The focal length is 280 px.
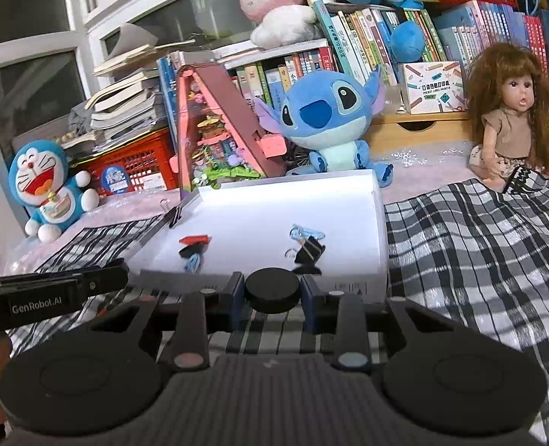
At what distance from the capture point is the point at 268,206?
415mm

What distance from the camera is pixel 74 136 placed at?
0.579 m

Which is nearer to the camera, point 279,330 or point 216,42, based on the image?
point 279,330

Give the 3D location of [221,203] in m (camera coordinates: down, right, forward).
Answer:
(-0.033, -0.088, 0.459)

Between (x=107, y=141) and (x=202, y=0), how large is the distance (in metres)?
0.514

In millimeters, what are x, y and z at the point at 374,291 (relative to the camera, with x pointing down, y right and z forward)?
(57, 82, 218)

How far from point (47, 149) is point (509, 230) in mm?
866

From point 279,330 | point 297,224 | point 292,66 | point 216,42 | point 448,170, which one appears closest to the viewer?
point 279,330

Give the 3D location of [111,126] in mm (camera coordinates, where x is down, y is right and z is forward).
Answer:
(-217, -371, 535)

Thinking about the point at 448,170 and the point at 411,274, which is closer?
the point at 411,274

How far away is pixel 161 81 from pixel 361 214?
470 millimetres

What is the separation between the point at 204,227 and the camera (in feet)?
1.330

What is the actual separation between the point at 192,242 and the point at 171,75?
359mm

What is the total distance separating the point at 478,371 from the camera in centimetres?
4.4

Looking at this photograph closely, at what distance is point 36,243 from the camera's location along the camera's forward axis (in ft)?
1.683

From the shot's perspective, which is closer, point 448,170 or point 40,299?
point 40,299

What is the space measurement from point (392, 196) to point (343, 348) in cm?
35.8

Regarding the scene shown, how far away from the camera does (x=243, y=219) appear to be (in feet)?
1.311

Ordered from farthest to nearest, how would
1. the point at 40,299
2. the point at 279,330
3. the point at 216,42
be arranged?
the point at 216,42 > the point at 279,330 > the point at 40,299

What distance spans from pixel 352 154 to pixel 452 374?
39.9 centimetres

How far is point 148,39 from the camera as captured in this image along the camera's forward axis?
56.5 cm

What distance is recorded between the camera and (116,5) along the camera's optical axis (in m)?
0.574

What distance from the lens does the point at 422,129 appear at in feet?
1.479
